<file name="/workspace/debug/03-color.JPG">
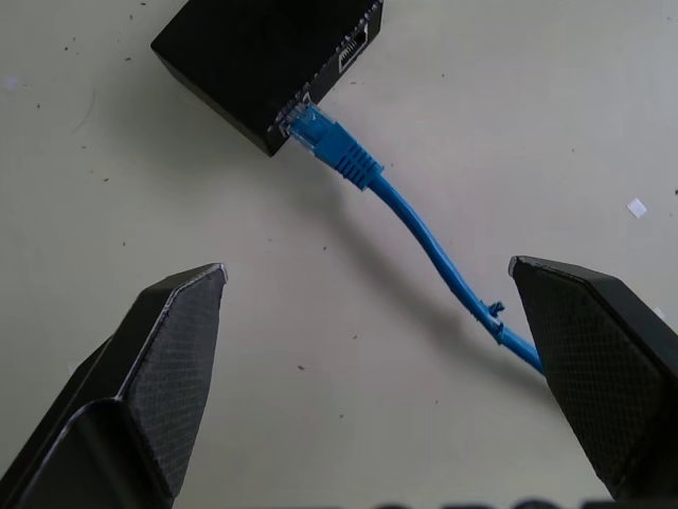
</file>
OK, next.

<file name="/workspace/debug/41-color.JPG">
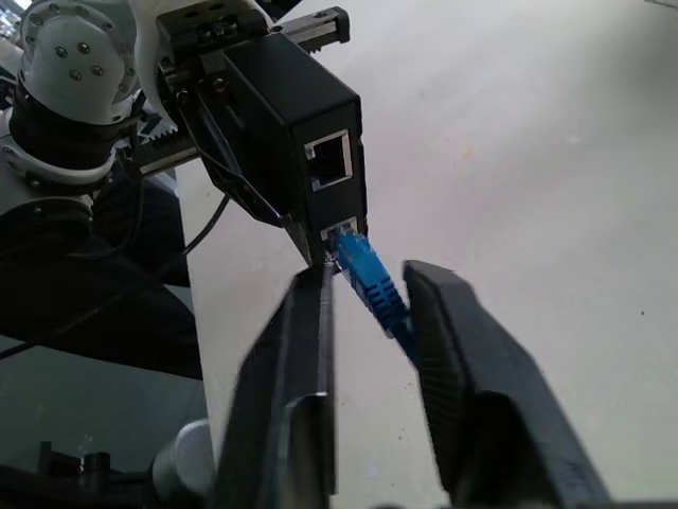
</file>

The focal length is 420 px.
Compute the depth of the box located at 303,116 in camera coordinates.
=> 9.8 centimetres
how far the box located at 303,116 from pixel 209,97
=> 5.7 centimetres
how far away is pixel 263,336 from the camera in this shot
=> 7.1 centimetres
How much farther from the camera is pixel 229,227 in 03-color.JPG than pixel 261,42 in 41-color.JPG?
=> 2.4 centimetres
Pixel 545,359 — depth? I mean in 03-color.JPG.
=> 8.9 centimetres
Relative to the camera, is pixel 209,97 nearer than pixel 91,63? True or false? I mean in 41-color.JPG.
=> True
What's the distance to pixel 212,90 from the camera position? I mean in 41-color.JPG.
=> 14.0 centimetres
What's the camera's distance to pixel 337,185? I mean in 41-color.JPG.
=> 11.1 centimetres
